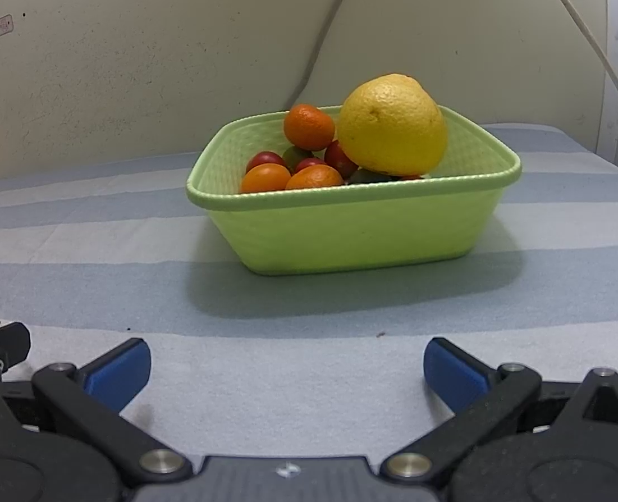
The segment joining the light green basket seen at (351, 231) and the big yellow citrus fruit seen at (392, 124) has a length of 6.3 cm.
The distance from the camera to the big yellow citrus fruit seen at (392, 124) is 20.8 cm.
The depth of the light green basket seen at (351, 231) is 19.4 cm.
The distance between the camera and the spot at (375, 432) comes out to 13.6 cm.
